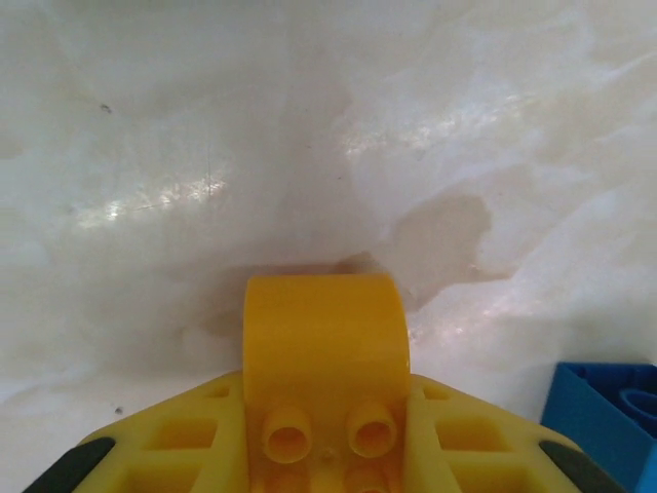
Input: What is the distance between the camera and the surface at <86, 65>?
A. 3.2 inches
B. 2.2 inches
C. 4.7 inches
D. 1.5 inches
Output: A
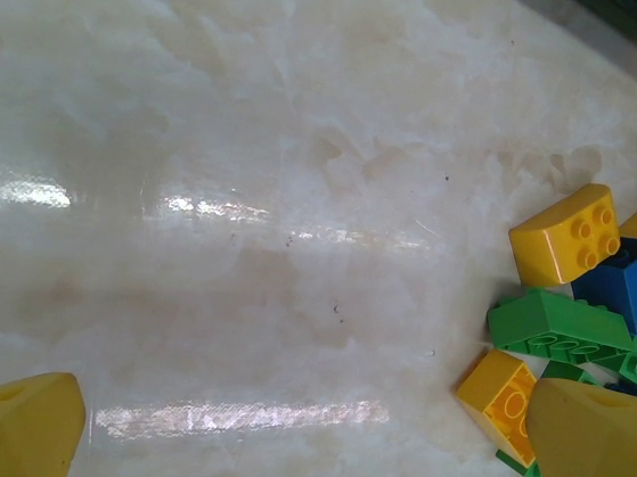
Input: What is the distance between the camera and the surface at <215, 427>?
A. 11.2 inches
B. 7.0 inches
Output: B
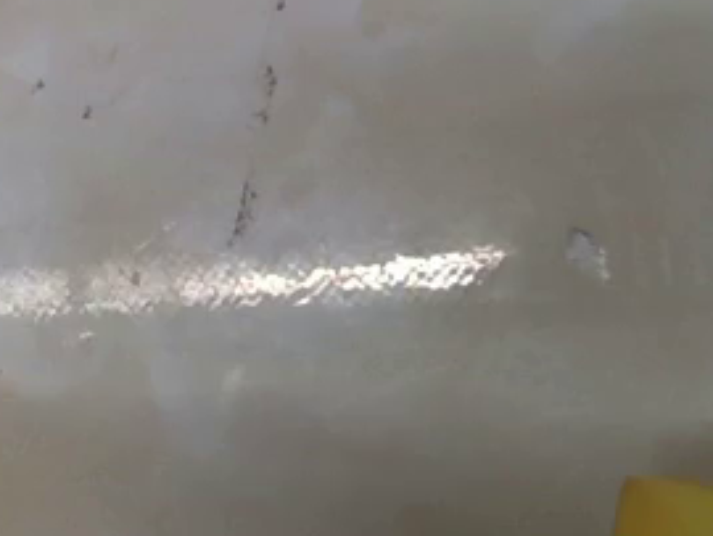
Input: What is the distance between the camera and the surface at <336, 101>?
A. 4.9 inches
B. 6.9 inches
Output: A
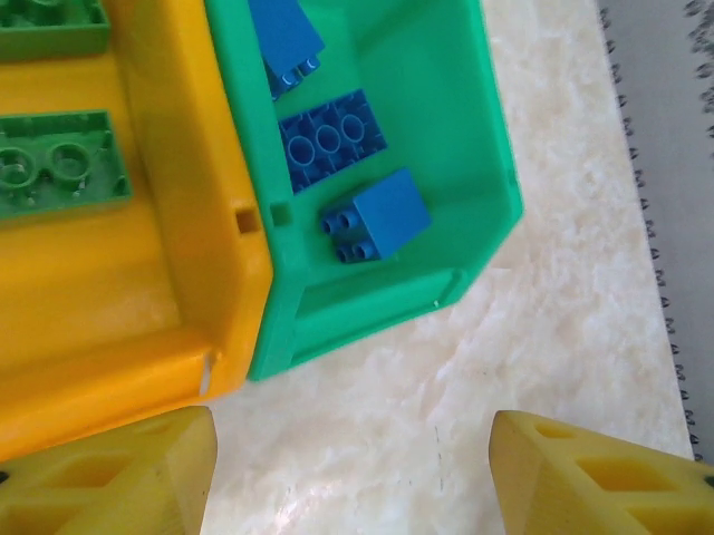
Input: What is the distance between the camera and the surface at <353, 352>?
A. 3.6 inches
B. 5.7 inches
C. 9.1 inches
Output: C
